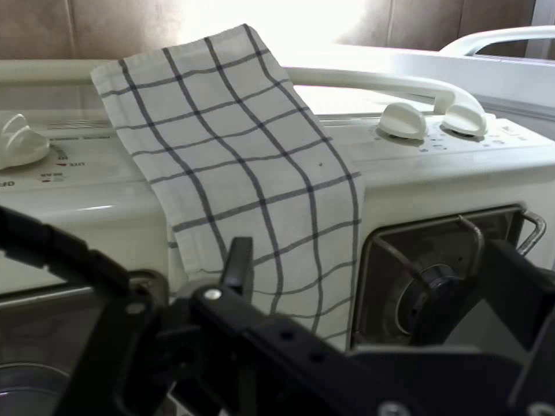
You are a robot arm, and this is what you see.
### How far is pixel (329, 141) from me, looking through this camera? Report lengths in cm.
Roughly 32.9 centimeters.

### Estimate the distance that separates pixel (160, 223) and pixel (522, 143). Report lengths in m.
Roughly 0.390 meters.

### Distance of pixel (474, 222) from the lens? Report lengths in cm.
Roughly 40.9 centimeters.

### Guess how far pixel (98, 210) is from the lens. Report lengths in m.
Roughly 0.246 meters.

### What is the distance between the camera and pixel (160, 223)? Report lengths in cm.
Roughly 26.3 centimeters.

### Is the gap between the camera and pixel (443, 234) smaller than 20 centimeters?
No.

